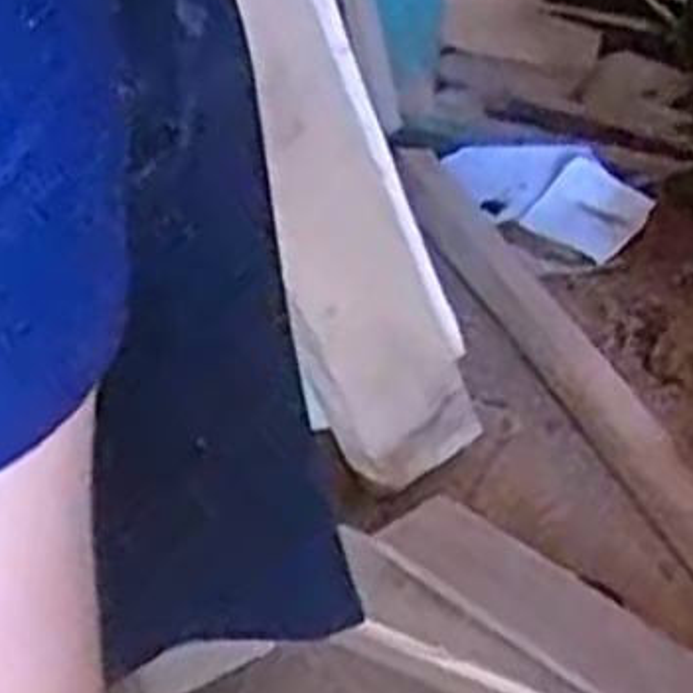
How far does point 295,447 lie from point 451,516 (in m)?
0.423

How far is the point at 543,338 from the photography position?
114.4 centimetres

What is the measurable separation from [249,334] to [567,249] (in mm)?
848

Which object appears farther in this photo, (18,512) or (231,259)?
(231,259)

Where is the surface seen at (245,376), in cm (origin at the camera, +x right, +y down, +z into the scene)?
(-3.3, 0.9, 48.2)

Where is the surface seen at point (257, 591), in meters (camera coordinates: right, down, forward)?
(-0.030, 0.083, 0.507)

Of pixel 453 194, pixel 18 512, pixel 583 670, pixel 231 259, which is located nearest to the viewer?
pixel 18 512

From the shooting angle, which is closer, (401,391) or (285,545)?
(285,545)

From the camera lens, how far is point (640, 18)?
1853 millimetres

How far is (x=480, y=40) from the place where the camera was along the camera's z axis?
1834mm

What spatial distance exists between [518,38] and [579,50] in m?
0.111

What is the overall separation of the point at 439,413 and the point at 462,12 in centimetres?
101.6

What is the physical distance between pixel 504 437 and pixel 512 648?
26.3 cm

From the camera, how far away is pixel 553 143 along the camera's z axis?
135.4 cm

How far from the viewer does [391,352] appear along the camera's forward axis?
995 mm

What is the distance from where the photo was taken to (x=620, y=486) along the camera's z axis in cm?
99.0

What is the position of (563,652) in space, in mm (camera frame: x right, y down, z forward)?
(120, 168, 804)

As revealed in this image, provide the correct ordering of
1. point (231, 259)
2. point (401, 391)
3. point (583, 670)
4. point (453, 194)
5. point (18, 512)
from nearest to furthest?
point (18, 512), point (231, 259), point (583, 670), point (401, 391), point (453, 194)

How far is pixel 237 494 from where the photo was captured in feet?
1.627

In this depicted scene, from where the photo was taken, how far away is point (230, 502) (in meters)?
0.498

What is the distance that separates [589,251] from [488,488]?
34.5 cm

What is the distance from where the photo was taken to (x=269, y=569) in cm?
50.2
